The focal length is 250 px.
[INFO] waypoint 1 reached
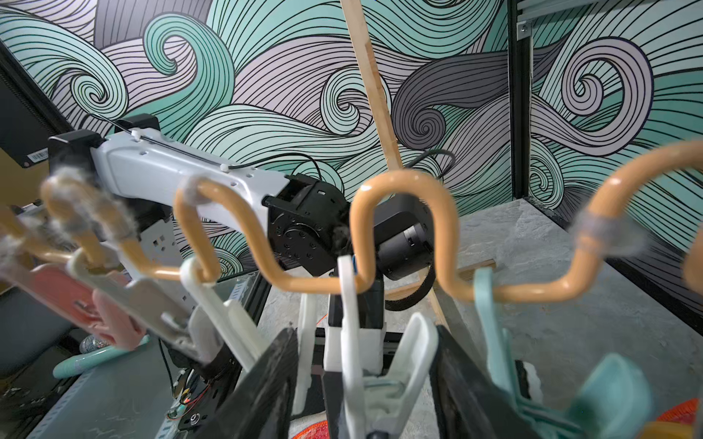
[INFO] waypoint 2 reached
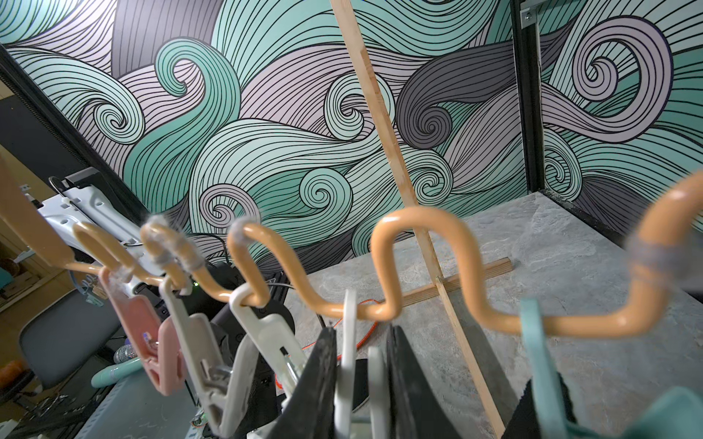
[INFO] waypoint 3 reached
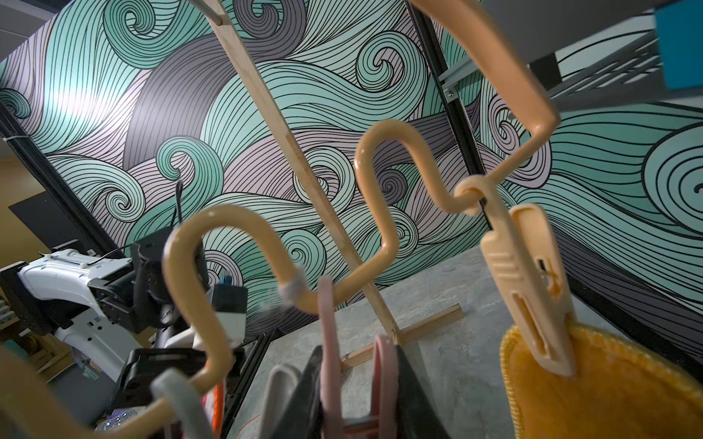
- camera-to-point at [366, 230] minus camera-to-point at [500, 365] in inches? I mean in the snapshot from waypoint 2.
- The gap is 14.5 inches.
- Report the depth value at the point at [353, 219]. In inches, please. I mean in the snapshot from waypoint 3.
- I'd say 27.9 inches.
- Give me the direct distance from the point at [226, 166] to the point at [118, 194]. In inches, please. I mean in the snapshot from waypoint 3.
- Just about 13.9 inches.
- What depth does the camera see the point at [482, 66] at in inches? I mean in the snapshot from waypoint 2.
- That's 21.6 inches.
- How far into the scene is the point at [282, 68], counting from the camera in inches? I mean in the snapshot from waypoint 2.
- I'd estimate 21.8 inches.
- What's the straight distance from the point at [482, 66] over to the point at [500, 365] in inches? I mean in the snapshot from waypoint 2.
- Approximately 21.7 inches.
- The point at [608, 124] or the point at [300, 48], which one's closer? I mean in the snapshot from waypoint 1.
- Closer: the point at [608, 124]
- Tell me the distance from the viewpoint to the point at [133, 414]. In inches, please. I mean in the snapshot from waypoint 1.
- Looks like 20.5 inches.
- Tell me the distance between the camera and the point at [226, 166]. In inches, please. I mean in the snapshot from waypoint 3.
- I'd estimate 27.0 inches.
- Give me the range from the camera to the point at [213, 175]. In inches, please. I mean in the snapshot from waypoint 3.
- It's 27.4 inches away.
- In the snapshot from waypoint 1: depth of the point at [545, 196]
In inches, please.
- About 23.4 inches from the camera.
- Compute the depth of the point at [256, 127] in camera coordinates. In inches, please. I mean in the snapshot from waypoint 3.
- 25.5 inches from the camera.
